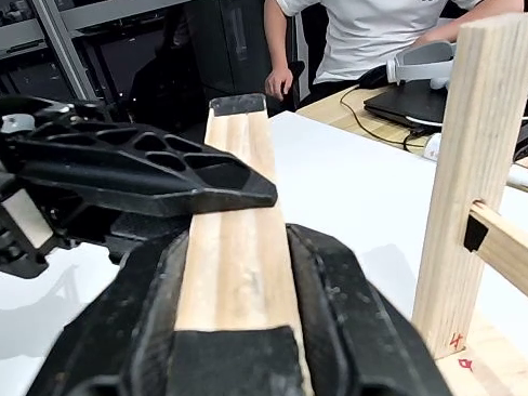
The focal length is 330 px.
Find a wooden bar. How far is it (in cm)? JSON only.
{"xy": [496, 47], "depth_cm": 15.8}
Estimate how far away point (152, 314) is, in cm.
6.5
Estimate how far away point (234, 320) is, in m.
0.078
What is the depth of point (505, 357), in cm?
23.3
